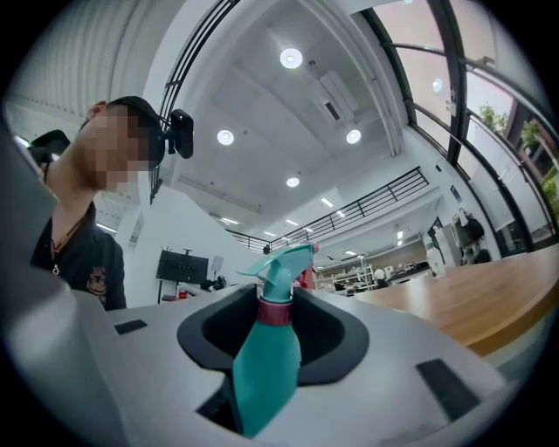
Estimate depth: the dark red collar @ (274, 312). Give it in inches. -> 3.1 in
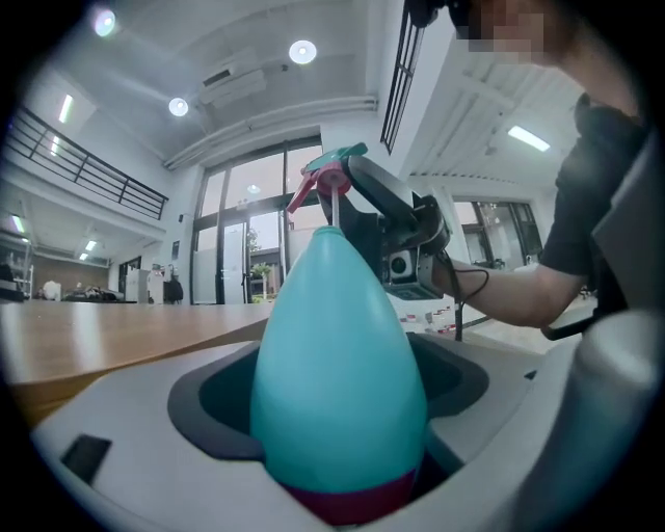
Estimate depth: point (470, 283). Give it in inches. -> 6.6 in
